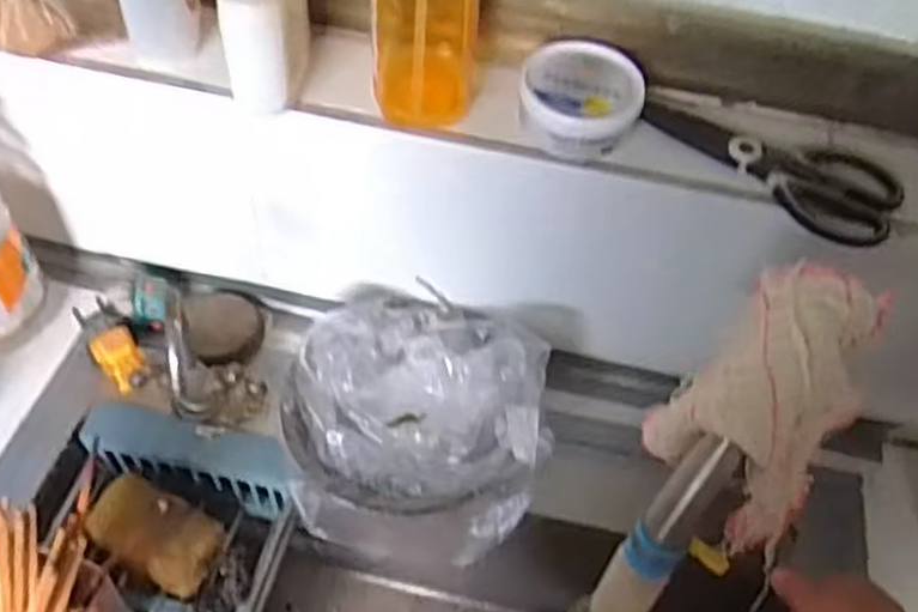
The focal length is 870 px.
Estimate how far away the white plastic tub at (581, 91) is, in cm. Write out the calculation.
Edge pixels: (518, 99), (646, 99)
True size ≈ 9.3 cm
Size in the image = 646 - 518 = 128 px
Distance = focal length · true size / size in the image = 870 · 9.3 / 128 = 63.2 cm
